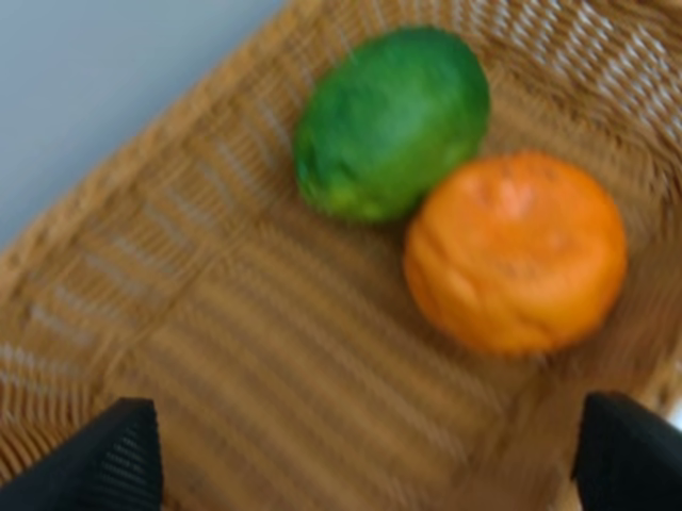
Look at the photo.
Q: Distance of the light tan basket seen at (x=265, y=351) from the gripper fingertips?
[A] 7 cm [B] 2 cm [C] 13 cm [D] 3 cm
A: [C] 13 cm
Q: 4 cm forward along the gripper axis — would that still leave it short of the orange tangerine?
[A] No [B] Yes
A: [B] Yes
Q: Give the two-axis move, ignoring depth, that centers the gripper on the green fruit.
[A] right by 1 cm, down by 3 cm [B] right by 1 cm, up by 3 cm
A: [B] right by 1 cm, up by 3 cm
